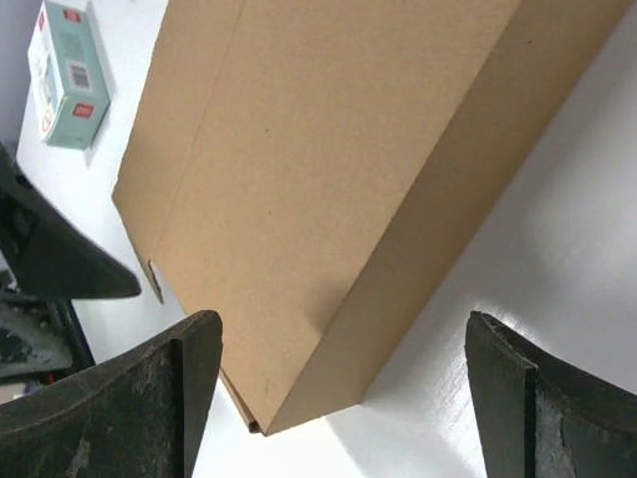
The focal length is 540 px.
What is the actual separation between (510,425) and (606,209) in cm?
7.7

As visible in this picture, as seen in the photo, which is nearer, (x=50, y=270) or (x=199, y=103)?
(x=199, y=103)

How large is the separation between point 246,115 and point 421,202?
0.076 metres

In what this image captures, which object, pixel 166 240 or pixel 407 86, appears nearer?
pixel 407 86

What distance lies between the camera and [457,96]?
12.8cm

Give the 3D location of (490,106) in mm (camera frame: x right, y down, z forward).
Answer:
(44, -34, 135)

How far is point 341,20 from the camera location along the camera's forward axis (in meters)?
0.156

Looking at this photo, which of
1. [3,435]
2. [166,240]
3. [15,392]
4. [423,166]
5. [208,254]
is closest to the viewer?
[3,435]

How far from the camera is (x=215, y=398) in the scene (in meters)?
0.304

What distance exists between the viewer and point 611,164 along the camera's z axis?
0.144 m

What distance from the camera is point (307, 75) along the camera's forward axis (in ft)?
0.546

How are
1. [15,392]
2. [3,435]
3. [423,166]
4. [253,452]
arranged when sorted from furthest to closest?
[15,392] > [253,452] > [423,166] > [3,435]

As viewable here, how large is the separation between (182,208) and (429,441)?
13.2 centimetres

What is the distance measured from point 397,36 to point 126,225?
0.170 meters

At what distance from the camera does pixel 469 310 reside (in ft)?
0.585

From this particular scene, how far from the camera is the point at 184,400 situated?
11.9 centimetres

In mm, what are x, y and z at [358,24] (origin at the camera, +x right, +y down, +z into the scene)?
(12, -59, 151)

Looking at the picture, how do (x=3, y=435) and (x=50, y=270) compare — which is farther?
(x=50, y=270)

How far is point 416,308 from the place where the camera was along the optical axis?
0.189 metres

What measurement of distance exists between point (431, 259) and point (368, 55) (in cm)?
6.5

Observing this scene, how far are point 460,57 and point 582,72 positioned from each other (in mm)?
48

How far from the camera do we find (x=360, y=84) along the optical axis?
0.494 ft

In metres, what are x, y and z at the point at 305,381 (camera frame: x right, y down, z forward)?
(-0.004, 0.046, 0.175)
